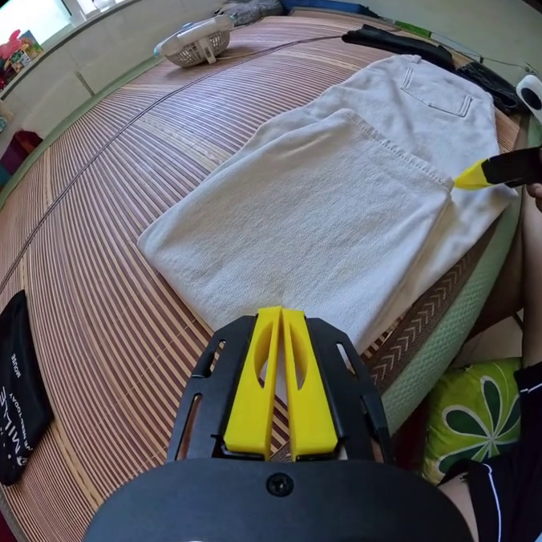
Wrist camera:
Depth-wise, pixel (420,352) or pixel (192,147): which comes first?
pixel (420,352)

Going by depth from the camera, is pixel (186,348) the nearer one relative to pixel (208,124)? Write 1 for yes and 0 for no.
1

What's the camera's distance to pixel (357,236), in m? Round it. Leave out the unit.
0.27

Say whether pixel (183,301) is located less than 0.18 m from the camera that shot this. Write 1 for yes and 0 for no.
0

